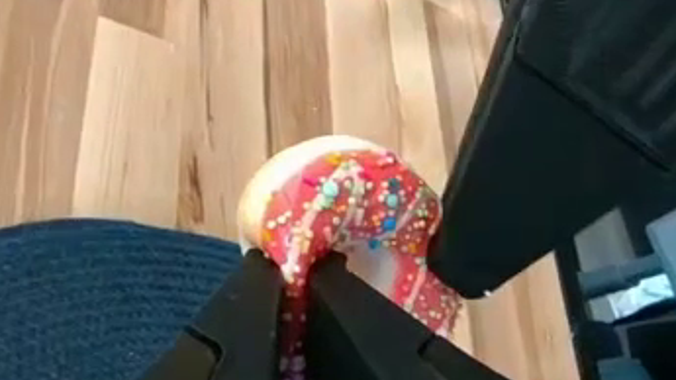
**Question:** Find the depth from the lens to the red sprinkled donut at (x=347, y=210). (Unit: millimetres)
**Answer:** 103 millimetres

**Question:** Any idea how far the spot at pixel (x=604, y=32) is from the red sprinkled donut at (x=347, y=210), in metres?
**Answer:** 0.045 metres

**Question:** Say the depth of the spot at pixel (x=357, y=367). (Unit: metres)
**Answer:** 0.073 metres

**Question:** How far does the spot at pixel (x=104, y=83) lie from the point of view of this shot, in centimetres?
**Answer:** 24.1 centimetres

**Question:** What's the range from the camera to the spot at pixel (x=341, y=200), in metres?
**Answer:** 0.103 metres

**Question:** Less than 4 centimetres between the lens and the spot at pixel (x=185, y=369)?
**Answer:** no

